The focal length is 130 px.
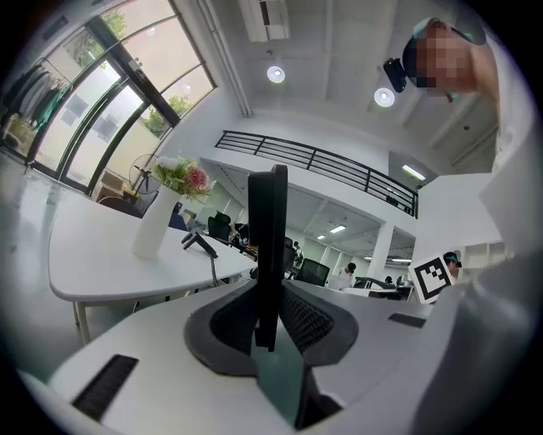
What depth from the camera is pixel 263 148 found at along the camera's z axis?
11.029 feet

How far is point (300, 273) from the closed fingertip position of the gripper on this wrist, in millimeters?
2169

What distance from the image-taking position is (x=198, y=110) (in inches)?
107.34

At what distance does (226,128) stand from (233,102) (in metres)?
1.02

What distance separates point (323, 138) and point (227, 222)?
3417 mm

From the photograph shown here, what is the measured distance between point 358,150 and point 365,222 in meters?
2.06

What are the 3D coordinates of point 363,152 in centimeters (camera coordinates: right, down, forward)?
(260.5, -178.3, 283.0)

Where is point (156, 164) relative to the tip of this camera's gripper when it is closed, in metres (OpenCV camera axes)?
(-0.346, -0.213, 0.188)

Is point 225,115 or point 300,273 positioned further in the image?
point 225,115

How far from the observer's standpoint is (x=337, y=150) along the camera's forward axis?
2.99 metres

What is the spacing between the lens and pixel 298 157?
10.223ft

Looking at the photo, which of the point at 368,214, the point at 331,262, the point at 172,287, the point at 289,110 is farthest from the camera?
the point at 331,262

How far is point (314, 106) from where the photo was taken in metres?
3.15

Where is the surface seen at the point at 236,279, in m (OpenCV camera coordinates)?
(-0.274, 0.533, 1.011)

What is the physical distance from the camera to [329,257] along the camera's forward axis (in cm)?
580.9

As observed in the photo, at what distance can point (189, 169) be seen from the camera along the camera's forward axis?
33.7 cm

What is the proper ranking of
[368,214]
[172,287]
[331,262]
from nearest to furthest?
[172,287], [368,214], [331,262]

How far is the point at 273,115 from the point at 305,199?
120.69 inches

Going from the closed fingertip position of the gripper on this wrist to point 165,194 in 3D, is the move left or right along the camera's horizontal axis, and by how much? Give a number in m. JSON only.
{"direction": "left", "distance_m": 0.329}

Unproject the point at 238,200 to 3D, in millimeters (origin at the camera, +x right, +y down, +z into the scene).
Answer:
(-1487, -823, 6287)

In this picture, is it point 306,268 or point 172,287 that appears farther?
point 306,268

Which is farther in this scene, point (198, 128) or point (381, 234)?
point (198, 128)

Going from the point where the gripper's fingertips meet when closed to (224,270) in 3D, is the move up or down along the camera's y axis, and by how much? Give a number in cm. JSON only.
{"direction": "down", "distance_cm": 20.9}

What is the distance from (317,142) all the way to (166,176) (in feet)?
12.59

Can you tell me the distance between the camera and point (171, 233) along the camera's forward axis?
70.4 cm

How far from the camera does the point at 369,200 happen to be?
2423 millimetres

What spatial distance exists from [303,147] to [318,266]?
116.31 inches
